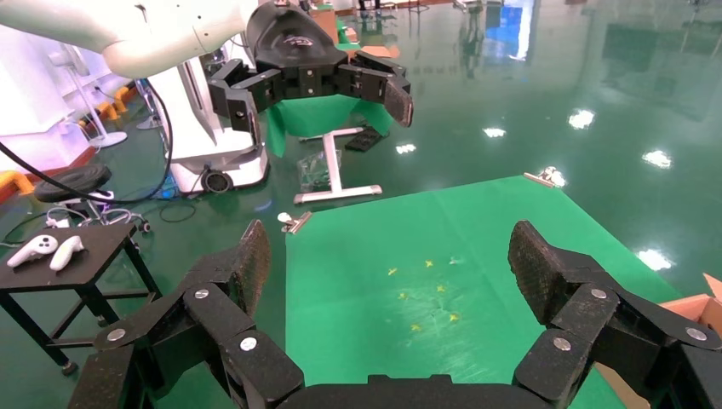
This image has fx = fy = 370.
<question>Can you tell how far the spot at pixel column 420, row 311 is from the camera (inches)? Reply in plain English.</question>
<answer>Looking through the camera, the spot at pixel column 420, row 311 is about 21.8 in away.</answer>
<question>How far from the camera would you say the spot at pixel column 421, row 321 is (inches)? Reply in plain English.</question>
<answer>The spot at pixel column 421, row 321 lies at roughly 21.2 in from the camera.</answer>
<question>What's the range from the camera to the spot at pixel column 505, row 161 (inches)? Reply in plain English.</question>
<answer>Relative to the camera, the spot at pixel column 505, row 161 sits at a depth of 37.1 in.</answer>
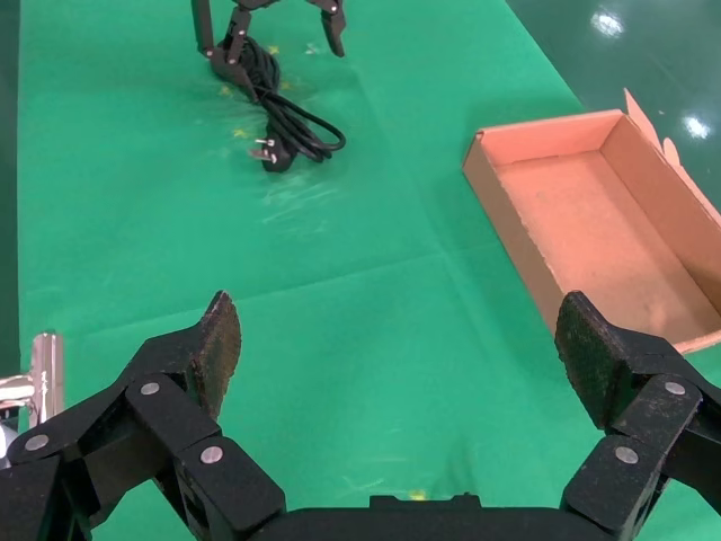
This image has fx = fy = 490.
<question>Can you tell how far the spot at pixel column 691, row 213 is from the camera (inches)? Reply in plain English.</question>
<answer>Looking through the camera, the spot at pixel column 691, row 213 is about 18.0 in away.</answer>
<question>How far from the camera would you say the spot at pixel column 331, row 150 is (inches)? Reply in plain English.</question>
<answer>The spot at pixel column 331, row 150 lies at roughly 17.2 in from the camera.</answer>
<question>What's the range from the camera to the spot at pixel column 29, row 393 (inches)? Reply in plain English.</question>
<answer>Relative to the camera, the spot at pixel column 29, row 393 sits at a depth of 12.2 in.</answer>
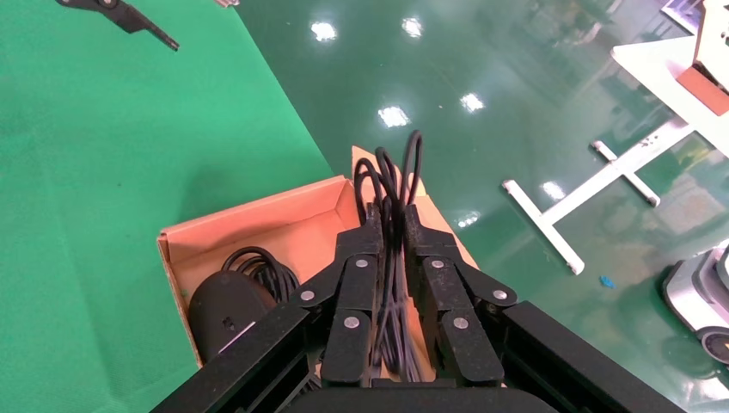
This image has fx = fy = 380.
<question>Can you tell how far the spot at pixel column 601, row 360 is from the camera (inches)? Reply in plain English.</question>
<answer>Looking through the camera, the spot at pixel column 601, row 360 is about 3.1 in away.</answer>
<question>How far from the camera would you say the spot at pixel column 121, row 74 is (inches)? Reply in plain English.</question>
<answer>The spot at pixel column 121, row 74 lies at roughly 16.0 in from the camera.</answer>
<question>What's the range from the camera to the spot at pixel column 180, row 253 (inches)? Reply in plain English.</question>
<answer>Relative to the camera, the spot at pixel column 180, row 253 sits at a depth of 11.9 in.</answer>
